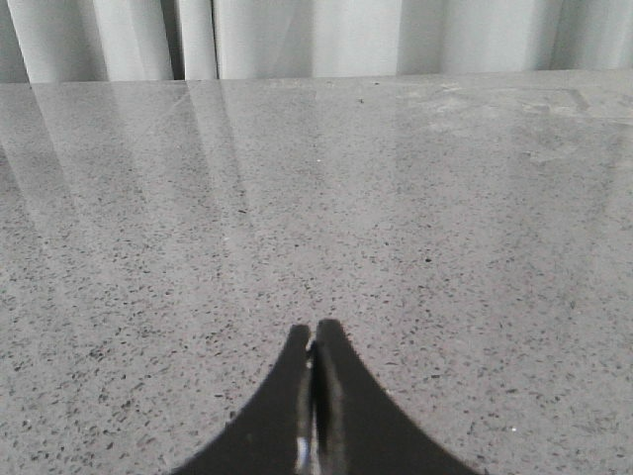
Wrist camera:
Input: Can you tell how far pixel <234, 403> is from the camera? Answer in m.
Output: 0.188
Input: Which object has the greater depth, pixel <491, 19> or pixel <498, 258>?
Output: pixel <491, 19>
Input: If you measured straight from pixel <413, 349> to pixel <234, 403> with a ruler, what would you get? Answer in m.
Output: 0.077
Input: hey which is further back, pixel <224, 84> or pixel <413, 349>
Output: pixel <224, 84>
